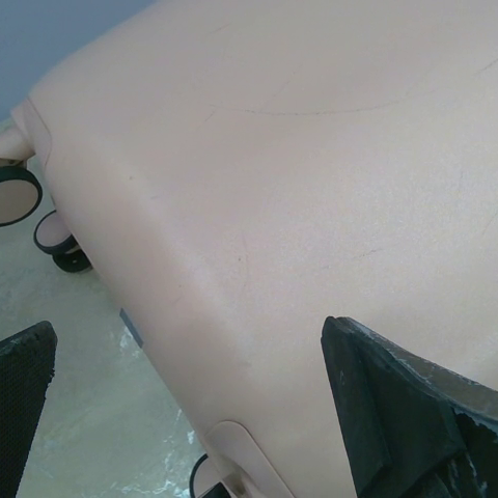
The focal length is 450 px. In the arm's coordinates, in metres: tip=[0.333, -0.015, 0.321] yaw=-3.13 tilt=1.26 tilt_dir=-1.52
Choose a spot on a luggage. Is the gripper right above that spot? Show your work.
Luggage: pixel (366, 161)
Where the gripper would land: (224, 368)
Offset right in the picture ≈ 0.081 m
Offset up in the picture ≈ 0.108 m
Picture right, in the arm's axes = (cos(yaw), sin(yaw)) = (cos(-3.13), sin(-3.13)) = (-1.000, -0.012)
Picture up, in the arm's axes = (-sin(yaw), cos(yaw)) = (0.012, -1.000)
Move = offset right * picture right + offset up * picture up = 0.081 * (-1.000, -0.012) + 0.108 * (0.012, -1.000) = (-0.080, -0.109) m
Goal = tip + move = (0.333, -0.015) + (-0.080, -0.109) = (0.253, -0.124) m
Length of the move = sqrt((-0.080)^2 + (-0.109)^2) = 0.135 m
Lined up (within 0.02 m)? 0.135 >= 0.02, so no
